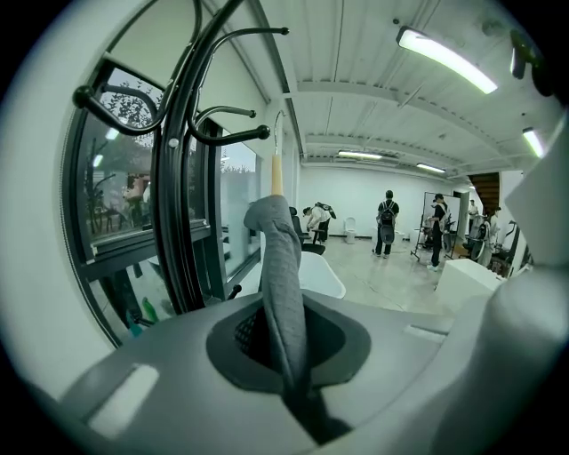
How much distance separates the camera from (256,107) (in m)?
1.116

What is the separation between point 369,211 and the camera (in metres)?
3.950

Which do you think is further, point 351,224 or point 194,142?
point 351,224

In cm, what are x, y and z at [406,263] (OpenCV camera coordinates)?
(279.4, 84.4, 238.6)

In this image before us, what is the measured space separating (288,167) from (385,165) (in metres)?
3.361

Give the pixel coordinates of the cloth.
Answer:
(280, 267)

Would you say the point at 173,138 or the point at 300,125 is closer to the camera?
the point at 173,138

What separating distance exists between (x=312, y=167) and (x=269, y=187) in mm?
3131

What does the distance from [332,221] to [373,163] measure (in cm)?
228.1

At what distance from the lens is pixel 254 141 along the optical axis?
1.207 meters

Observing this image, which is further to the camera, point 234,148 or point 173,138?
point 234,148

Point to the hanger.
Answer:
[276, 173]

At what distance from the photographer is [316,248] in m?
2.329

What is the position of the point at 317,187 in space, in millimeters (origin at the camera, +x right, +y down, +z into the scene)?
(1074, -1280, 4153)

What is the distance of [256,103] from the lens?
1097mm

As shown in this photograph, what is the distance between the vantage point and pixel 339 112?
1.824m

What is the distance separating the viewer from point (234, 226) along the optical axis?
4.218 feet

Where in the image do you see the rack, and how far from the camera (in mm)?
[183,178], 155 mm

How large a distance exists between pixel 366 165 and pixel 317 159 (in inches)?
61.13

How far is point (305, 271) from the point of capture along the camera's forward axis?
64.20 inches
